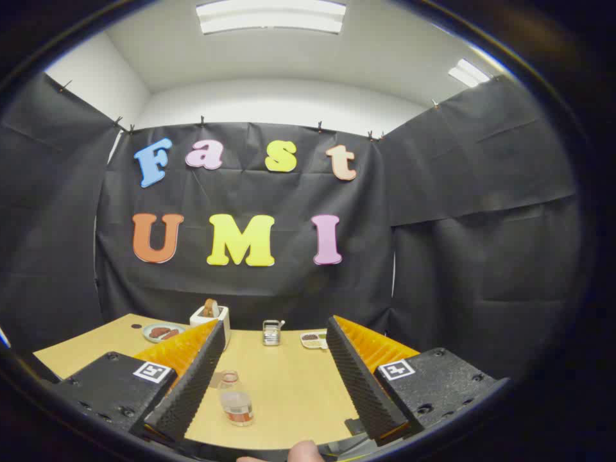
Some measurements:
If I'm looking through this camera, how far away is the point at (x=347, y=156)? 130 centimeters
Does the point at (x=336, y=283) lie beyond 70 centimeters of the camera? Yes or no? yes
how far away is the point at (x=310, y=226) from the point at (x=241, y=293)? 53 centimeters
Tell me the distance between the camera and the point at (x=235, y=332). 81 centimeters
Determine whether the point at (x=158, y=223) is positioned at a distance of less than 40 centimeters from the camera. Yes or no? no
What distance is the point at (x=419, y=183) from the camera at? 103 centimeters
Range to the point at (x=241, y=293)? 95 centimeters
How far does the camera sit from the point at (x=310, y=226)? 112 centimeters
